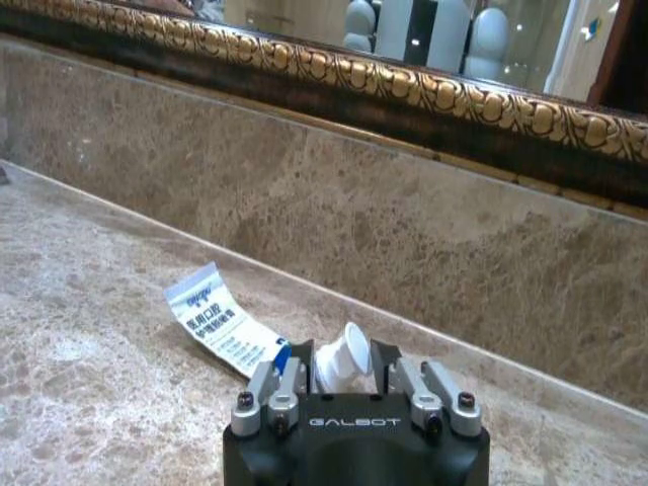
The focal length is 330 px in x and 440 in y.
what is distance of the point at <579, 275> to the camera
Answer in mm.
It's about 286 millimeters away.
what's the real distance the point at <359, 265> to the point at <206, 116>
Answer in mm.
approx 209 millimeters
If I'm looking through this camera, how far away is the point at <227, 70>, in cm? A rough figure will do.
About 34 centimeters from the camera.
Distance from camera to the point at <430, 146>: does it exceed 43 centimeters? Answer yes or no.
No.
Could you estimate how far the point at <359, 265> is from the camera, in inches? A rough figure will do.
13 inches from the camera.
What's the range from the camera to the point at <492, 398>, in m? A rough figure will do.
The depth is 0.26 meters.
